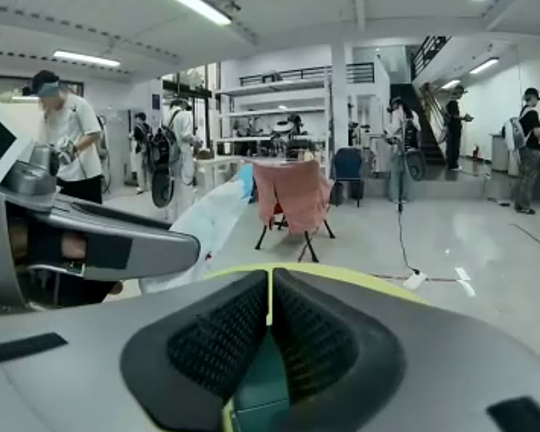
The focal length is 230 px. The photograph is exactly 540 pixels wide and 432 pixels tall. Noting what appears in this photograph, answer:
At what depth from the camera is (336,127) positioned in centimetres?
350.9

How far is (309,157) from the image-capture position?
3.388m

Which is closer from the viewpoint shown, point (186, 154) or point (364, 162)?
point (186, 154)

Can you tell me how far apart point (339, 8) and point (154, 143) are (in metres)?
3.228

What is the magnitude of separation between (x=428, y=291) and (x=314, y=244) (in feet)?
3.673

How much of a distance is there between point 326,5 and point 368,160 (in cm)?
261.7

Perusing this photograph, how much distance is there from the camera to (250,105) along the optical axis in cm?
392.1

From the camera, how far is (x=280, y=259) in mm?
2125

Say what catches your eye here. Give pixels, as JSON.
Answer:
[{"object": "teal wall", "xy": [260, 405]}]

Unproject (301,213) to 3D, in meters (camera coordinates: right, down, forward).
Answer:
(0.257, -0.014, 1.873)

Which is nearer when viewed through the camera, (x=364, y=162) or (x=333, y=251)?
(x=333, y=251)

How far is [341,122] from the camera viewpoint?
345.8cm

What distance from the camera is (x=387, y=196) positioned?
3.627m

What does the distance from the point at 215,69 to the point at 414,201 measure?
5106mm

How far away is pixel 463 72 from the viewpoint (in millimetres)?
3546

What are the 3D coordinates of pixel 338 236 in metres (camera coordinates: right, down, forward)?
(0.729, 0.234, 2.470)

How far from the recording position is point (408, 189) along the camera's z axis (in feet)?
10.739
